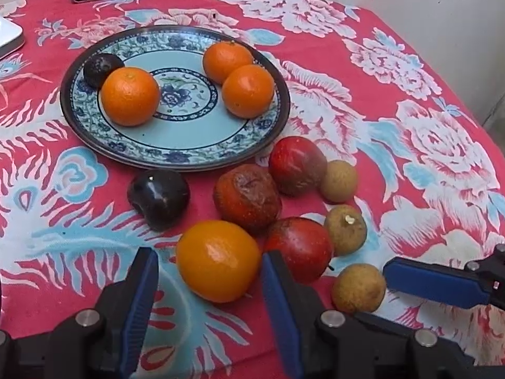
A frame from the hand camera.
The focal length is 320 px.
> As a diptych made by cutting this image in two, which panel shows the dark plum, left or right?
left
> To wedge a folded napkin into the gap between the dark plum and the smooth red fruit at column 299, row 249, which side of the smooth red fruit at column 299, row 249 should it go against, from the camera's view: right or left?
left
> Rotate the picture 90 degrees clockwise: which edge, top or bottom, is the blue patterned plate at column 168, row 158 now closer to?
top
